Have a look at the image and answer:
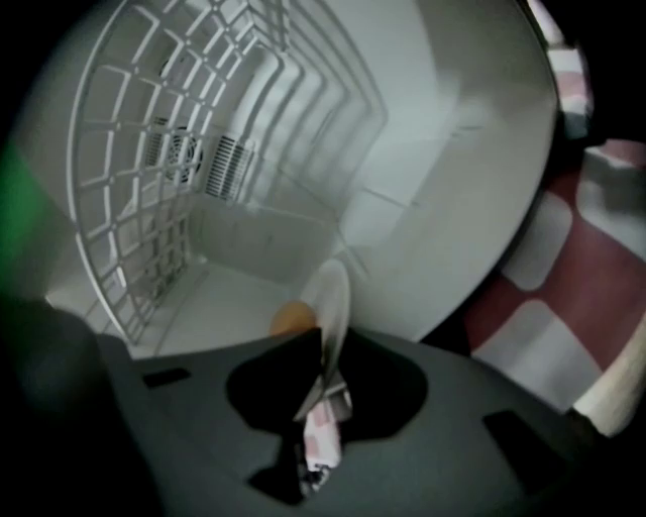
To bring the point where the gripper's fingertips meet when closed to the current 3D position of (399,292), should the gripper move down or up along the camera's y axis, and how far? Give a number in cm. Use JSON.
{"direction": "up", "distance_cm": 2.8}

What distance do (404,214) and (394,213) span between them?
1.1 centimetres

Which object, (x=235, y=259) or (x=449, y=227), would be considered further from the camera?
(x=235, y=259)

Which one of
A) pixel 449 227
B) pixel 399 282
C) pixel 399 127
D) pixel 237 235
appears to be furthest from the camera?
pixel 237 235

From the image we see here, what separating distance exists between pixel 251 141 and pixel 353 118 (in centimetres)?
14.0

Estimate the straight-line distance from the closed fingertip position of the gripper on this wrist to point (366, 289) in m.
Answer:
0.05

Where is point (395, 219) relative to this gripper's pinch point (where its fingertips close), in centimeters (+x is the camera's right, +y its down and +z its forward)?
(6.2, -8.1, 0.8)

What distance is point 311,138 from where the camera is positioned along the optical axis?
0.17 m

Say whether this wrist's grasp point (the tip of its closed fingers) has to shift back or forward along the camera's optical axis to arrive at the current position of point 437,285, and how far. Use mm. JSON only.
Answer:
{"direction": "back", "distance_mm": 33}

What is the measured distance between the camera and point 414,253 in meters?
0.09

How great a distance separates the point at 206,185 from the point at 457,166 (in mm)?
286

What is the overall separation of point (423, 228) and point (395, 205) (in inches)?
1.51

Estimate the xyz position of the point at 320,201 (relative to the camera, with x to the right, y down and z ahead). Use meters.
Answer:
(-0.009, -0.081, 0.223)

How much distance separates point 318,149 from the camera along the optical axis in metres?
0.18

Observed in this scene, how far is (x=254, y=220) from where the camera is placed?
221 mm

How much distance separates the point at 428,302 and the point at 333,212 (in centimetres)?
18.5

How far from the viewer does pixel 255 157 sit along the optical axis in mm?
175

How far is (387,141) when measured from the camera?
0.15m

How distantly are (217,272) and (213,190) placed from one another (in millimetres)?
140

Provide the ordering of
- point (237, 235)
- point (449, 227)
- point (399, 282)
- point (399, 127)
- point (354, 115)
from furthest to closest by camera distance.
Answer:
point (237, 235), point (354, 115), point (399, 127), point (399, 282), point (449, 227)

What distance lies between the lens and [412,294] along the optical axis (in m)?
0.09

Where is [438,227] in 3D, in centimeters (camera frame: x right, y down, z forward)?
(6.8, -1.7, 8.0)

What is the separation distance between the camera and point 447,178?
78 mm

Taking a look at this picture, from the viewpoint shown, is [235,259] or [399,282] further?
[235,259]

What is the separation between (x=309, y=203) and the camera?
0.22m

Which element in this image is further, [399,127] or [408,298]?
[399,127]

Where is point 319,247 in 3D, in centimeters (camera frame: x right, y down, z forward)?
(-1.1, -1.1, 23.8)
